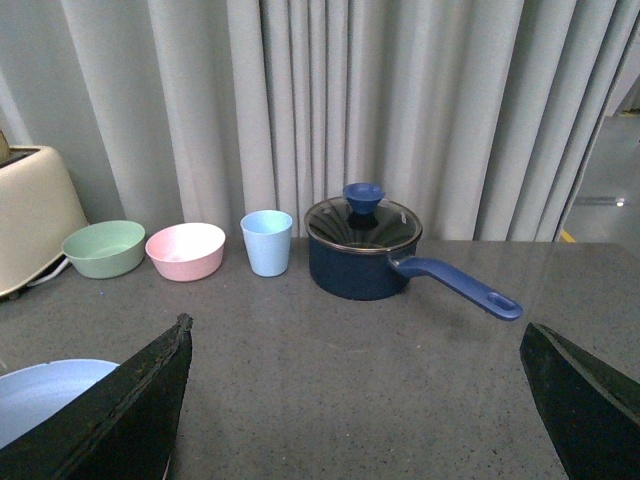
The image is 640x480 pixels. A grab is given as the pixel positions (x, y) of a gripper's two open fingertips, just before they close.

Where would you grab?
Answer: [[238, 249], [298, 246]]

